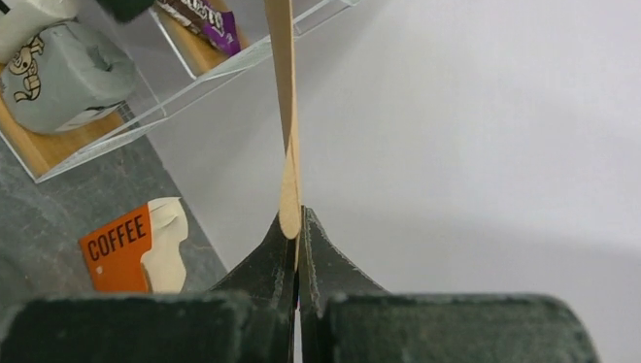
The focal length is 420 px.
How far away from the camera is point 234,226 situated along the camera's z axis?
0.72 metres

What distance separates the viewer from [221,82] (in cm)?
60.6

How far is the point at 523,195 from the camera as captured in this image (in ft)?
2.03

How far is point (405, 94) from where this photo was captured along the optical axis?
1.997ft

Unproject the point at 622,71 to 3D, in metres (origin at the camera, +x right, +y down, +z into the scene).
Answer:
(0.391, -0.143, 0.550)

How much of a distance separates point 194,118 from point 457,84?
40.9 centimetres

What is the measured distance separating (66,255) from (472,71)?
22.44 inches

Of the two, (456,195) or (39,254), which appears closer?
(39,254)

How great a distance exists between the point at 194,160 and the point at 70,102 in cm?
25.8

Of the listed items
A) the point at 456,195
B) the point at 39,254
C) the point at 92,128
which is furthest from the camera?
the point at 456,195

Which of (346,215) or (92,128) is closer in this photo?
(92,128)

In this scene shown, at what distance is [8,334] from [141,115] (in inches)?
24.54

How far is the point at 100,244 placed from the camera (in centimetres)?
47.6

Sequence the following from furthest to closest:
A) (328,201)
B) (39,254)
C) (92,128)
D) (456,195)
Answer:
1. (328,201)
2. (456,195)
3. (92,128)
4. (39,254)

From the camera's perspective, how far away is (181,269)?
19.98 inches

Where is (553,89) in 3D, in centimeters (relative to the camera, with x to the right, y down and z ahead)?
(31.4, -12.5, 57.2)

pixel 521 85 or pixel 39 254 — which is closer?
pixel 39 254

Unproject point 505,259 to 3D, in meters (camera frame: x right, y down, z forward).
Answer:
(0.281, 0.118, 0.651)

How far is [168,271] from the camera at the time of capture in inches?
19.60

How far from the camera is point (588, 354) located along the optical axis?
0.03 metres

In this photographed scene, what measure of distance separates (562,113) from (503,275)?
0.26 metres

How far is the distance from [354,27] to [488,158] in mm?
269

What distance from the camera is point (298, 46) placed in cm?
61.4
